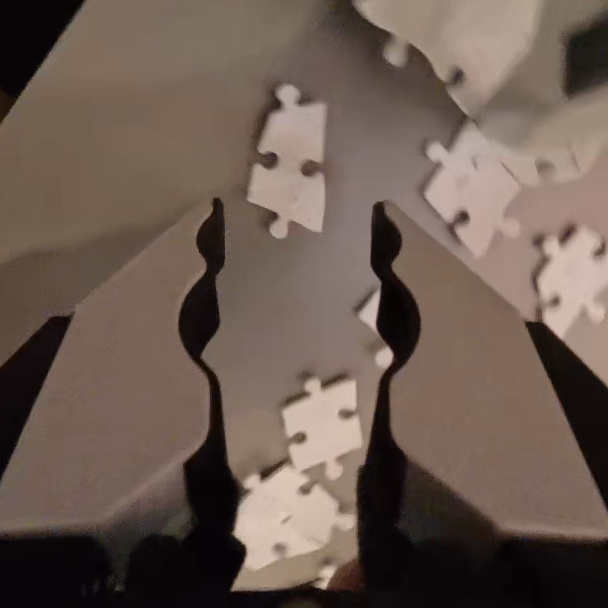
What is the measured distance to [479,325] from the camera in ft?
0.305

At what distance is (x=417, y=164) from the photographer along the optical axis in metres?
0.172

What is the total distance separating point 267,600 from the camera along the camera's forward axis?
0.055 metres

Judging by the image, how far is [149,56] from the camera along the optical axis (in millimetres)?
152

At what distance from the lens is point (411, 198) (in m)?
0.176

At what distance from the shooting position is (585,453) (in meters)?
0.074

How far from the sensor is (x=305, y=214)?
0.173 meters

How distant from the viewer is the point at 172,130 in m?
0.160

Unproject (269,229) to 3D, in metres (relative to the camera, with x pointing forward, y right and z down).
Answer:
(0.174, -0.011, -0.025)

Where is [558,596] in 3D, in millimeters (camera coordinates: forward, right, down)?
(60, 26, 30)

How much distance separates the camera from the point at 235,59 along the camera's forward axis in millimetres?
154
